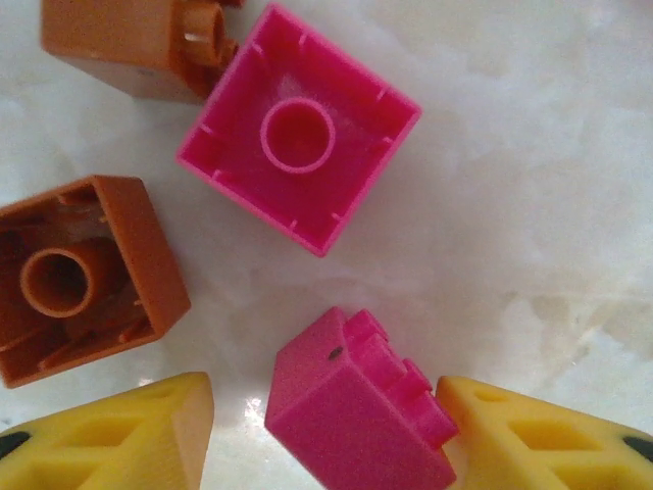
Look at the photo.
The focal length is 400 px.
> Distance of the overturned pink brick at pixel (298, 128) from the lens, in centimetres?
It's 7.4 cm away.
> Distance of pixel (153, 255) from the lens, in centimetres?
It's 8.1 cm away.
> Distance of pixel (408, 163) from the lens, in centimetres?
It's 9.3 cm away.
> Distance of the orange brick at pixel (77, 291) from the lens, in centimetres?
It's 8.2 cm away.
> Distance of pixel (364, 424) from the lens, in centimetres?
It's 6.7 cm away.
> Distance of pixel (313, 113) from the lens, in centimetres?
It's 7.1 cm away.
